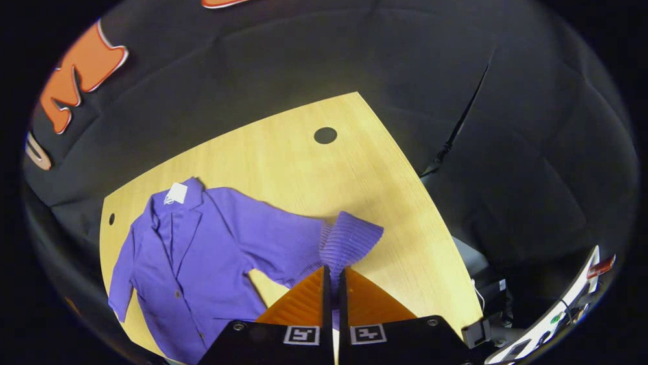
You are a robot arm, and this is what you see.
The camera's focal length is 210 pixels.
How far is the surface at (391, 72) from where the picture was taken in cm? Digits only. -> 43.8
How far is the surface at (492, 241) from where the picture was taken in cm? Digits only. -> 78.6
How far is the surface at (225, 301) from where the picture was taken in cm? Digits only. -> 30.2
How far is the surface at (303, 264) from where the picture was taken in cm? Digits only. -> 33.8
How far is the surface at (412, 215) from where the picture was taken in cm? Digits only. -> 35.7
